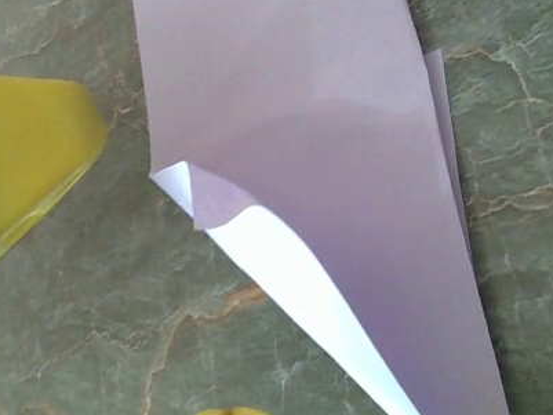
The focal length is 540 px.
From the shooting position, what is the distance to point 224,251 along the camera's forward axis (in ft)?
0.550

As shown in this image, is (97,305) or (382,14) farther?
(97,305)

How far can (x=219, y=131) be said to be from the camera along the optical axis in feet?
0.573

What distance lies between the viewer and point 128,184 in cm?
20.7

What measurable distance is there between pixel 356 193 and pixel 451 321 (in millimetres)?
38

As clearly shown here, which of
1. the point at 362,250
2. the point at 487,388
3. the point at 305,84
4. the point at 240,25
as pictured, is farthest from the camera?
the point at 240,25

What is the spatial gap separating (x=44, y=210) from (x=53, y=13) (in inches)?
8.36

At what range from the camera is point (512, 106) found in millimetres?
119

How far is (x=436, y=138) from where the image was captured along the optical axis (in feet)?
0.415

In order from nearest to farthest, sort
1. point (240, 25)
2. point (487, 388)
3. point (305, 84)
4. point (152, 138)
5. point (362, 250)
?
point (487, 388) < point (362, 250) < point (305, 84) < point (240, 25) < point (152, 138)

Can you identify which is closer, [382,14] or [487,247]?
[487,247]

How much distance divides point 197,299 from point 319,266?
0.052 meters

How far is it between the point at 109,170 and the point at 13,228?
0.415ft

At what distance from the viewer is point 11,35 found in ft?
1.020

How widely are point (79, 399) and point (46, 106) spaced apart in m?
0.147

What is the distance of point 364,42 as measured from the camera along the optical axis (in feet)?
0.466

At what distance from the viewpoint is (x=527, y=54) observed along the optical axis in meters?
0.118

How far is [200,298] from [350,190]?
6.5cm

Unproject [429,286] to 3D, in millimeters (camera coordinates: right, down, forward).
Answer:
(33, 17, 120)

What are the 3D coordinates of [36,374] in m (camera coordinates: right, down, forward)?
(-0.109, 0.076, 0.234)

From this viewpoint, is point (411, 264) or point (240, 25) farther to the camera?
point (240, 25)

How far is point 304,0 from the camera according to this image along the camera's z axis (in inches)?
6.20

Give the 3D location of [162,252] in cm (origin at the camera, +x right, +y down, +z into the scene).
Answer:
(-4.0, 1.6, 18.7)
